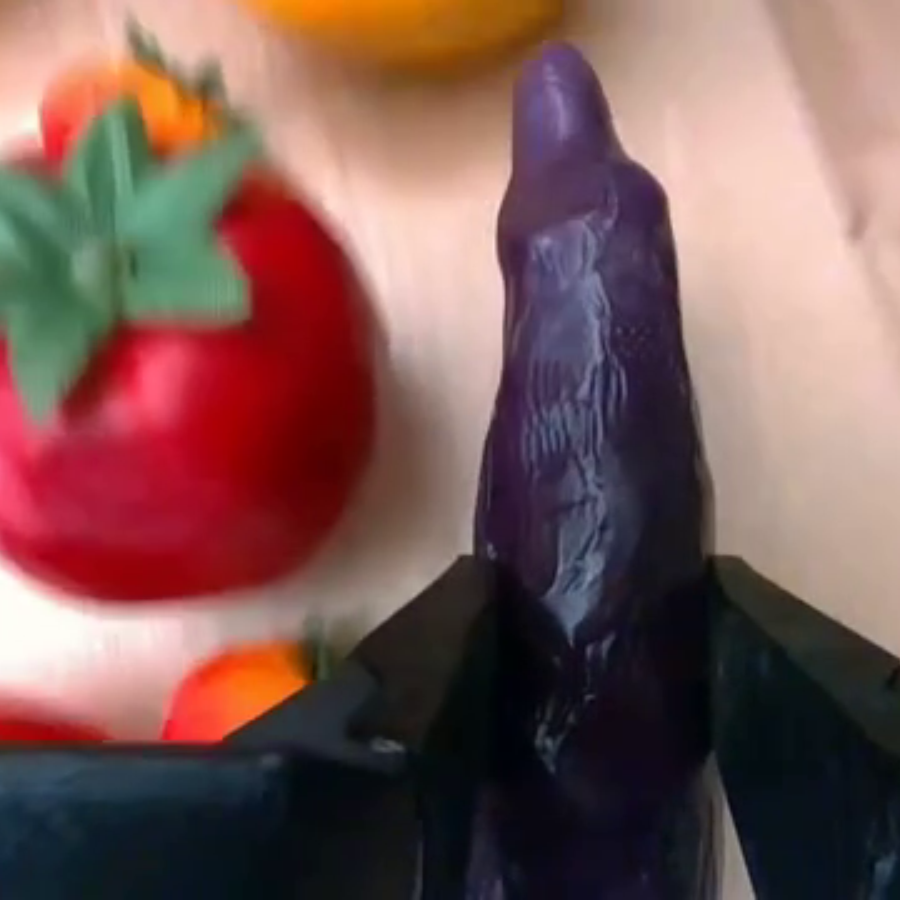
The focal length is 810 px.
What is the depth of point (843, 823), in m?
0.060
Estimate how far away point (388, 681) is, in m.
0.070
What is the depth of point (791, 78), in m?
0.173
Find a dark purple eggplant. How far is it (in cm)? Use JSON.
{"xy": [598, 811], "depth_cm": 8.9}
